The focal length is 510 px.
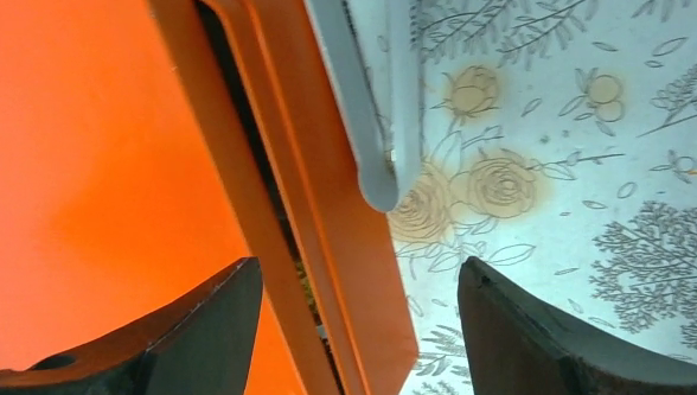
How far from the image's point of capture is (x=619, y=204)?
0.601 ft

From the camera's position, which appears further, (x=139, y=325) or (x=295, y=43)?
(x=295, y=43)

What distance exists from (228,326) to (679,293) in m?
0.167

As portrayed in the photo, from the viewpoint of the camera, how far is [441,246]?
0.745 ft

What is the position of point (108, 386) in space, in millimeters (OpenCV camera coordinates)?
(-30, 23, 63)

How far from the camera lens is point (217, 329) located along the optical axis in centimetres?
10.7

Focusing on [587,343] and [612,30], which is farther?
[612,30]

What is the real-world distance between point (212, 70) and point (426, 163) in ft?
0.311

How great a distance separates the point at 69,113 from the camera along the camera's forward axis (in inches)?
7.27

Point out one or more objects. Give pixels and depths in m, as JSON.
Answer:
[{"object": "lid", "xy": [55, 152], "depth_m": 0.199}]

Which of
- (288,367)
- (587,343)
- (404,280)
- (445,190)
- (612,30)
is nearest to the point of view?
(587,343)

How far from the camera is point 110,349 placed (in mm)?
82

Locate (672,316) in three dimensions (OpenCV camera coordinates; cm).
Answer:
(12.4, 4.6, 19.1)

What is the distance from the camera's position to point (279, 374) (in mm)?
191

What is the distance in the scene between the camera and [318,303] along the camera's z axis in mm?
190

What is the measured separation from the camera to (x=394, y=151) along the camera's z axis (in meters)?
0.216

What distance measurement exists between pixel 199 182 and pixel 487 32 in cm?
11.1

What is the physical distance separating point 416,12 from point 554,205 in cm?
9.0
